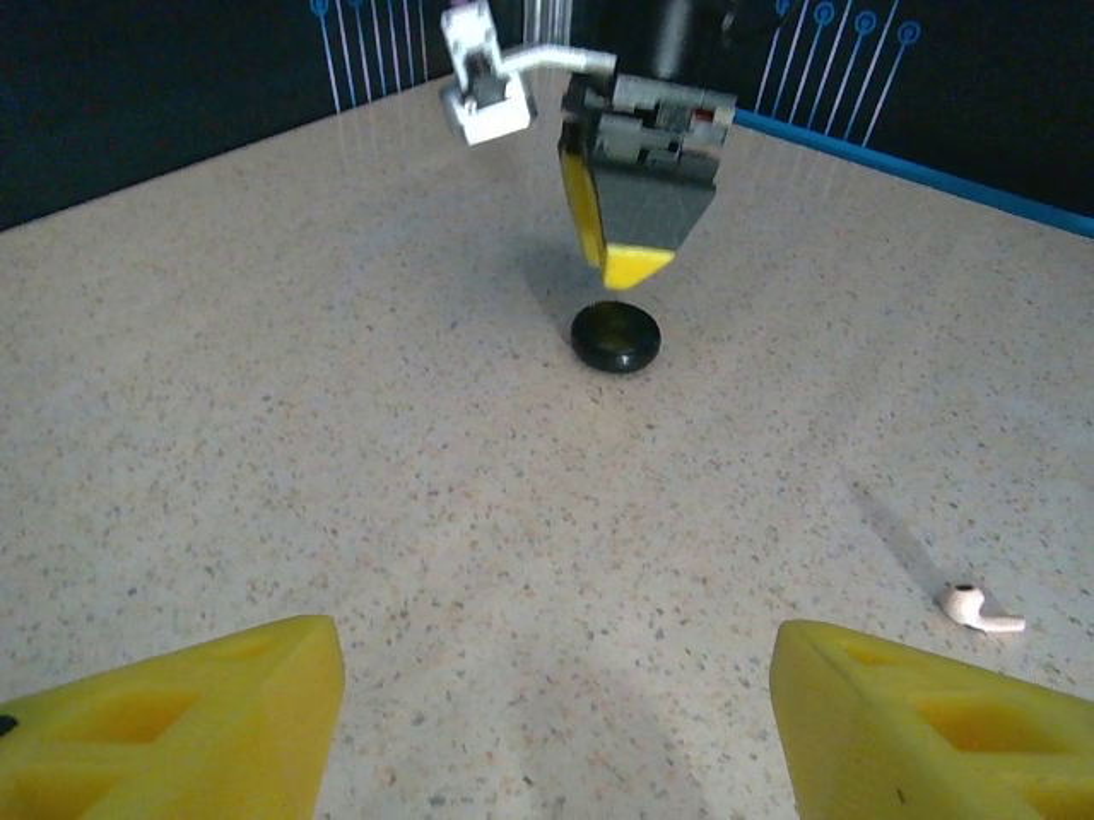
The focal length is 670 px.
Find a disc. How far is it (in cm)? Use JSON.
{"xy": [616, 335], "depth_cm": 35.3}
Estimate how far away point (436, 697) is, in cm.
23.3
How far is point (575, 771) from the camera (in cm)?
21.9
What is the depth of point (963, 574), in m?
0.280
